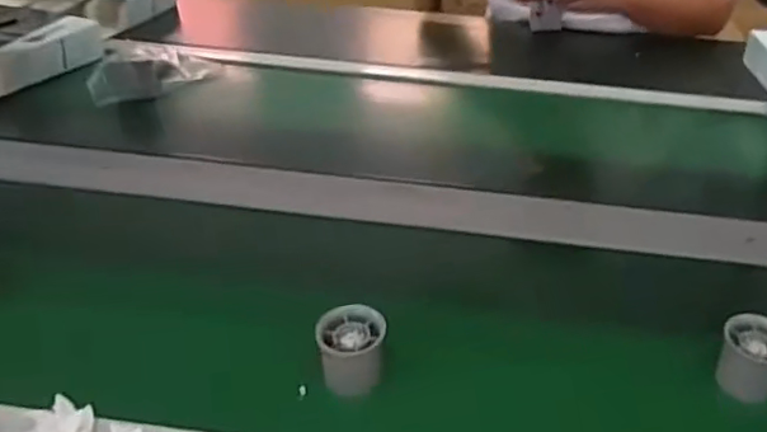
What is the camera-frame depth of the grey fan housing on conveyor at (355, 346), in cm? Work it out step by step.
Edges: (350, 304), (350, 399)
Real size parallel to the image plane: about 8.1 cm
Apparent size = 399 - 304 = 95 px
Focal length: about 710 px
Distance from the camera = focal length * real size / apparent size = 710 * 8.1 / 95 = 60.5 cm
